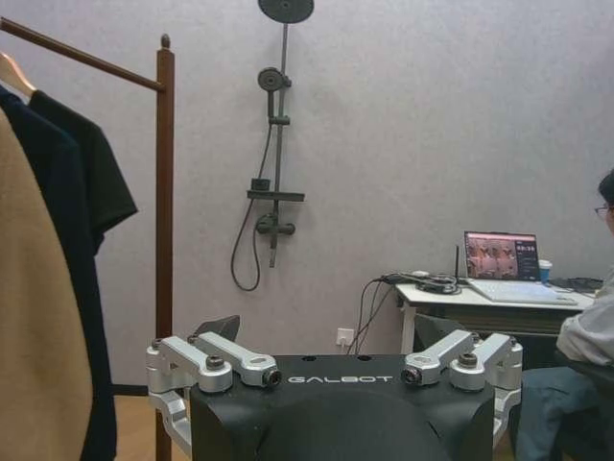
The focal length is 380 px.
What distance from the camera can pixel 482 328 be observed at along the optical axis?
4.871 feet

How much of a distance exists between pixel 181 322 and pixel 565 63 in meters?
2.366

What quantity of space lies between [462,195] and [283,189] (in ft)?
3.030

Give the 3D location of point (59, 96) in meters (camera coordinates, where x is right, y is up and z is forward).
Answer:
(-1.258, 0.705, 1.887)

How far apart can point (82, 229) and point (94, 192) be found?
0.066 meters

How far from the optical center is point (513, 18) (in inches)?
73.14

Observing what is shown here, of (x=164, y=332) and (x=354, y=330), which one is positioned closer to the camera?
(x=164, y=332)

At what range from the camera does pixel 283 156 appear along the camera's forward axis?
6.317 feet

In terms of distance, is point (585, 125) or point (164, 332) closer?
point (164, 332)

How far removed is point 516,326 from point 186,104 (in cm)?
181.2

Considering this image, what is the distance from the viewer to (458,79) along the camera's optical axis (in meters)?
1.888

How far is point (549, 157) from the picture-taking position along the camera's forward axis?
193.0 cm

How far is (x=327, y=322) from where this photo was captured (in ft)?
6.597

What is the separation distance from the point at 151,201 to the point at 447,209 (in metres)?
1.530

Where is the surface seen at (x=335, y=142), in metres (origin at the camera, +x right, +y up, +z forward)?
(0.133, 0.475, 1.918)

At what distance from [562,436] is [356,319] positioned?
97.7 centimetres

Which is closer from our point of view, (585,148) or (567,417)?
(567,417)

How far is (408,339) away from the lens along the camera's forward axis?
1755mm

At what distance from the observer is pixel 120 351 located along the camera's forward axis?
2.024 m

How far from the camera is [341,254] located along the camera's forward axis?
1.975 metres

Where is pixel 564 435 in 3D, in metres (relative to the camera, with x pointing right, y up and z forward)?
(0.884, -0.688, 1.302)
